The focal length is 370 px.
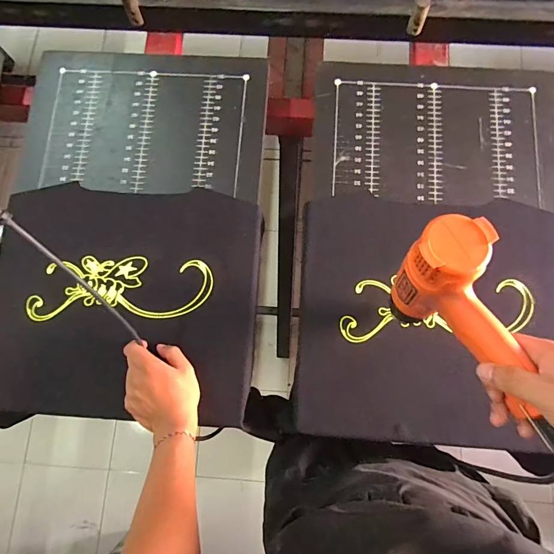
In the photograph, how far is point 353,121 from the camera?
618mm

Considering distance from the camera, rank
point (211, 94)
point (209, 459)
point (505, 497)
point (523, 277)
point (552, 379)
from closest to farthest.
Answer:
point (552, 379)
point (505, 497)
point (523, 277)
point (211, 94)
point (209, 459)

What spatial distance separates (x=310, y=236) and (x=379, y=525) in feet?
1.238

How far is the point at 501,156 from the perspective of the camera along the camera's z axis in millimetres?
598

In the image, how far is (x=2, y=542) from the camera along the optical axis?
135.9 cm

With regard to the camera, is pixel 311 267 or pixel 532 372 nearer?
pixel 532 372

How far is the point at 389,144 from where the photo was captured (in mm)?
607

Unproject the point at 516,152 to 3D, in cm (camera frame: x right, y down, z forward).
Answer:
(38.7, -20.2, 60.1)

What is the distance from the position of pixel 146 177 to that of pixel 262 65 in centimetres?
28.1

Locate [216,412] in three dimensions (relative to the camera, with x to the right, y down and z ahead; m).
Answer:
(-0.085, 0.192, 0.520)

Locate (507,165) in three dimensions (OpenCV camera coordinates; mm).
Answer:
(371, -178, 597)

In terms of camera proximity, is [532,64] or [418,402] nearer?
[418,402]

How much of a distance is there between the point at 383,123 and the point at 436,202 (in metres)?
0.156

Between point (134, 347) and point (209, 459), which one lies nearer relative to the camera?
point (134, 347)

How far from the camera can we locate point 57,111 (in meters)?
0.644

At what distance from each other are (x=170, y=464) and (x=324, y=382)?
22.7cm

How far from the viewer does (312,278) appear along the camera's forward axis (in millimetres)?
558

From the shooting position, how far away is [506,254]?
0.567m

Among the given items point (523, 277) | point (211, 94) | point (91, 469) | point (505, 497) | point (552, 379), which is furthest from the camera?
point (91, 469)

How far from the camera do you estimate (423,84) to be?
0.628m

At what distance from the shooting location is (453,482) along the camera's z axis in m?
0.479

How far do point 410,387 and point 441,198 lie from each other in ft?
0.980

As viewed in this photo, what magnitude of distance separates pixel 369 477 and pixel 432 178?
45.0 centimetres
